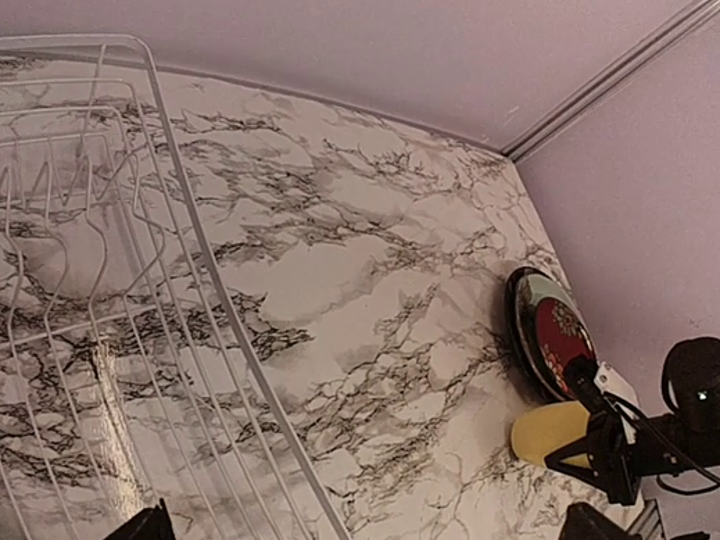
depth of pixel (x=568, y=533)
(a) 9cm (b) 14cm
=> a
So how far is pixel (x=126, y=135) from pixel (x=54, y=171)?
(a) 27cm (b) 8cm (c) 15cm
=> b
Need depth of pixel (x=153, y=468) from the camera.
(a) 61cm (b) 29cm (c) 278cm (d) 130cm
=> b
